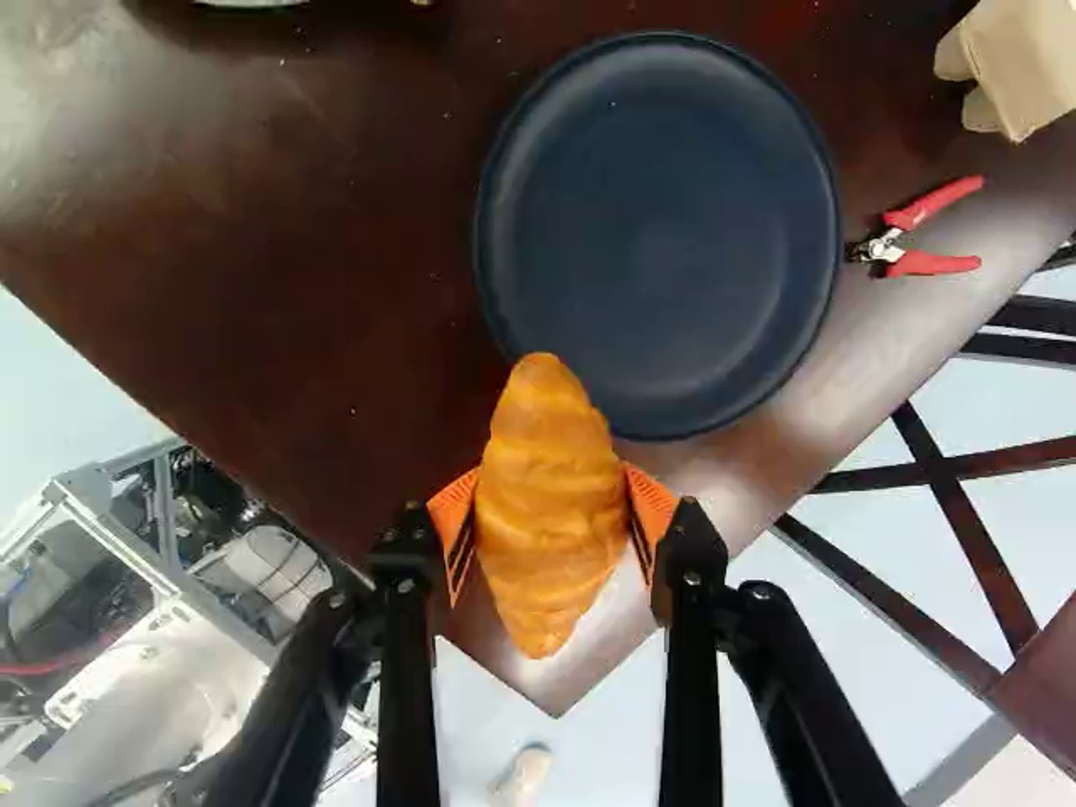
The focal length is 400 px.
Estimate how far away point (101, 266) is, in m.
0.23
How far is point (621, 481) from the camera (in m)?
0.17
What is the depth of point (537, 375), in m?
0.16
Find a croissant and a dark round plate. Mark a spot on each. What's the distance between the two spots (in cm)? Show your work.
Croissant: at (550, 496), depth ≈ 15.2 cm
Dark round plate: at (659, 219), depth ≈ 28.0 cm
Gap across the image ≈ 18.6 cm
Depth gap = 28.0 − 15.2 = 12.8 cm
Distance = √(gap across the image² + depth gap²) = √(18.6² + 12.8²) = 22.6 cm
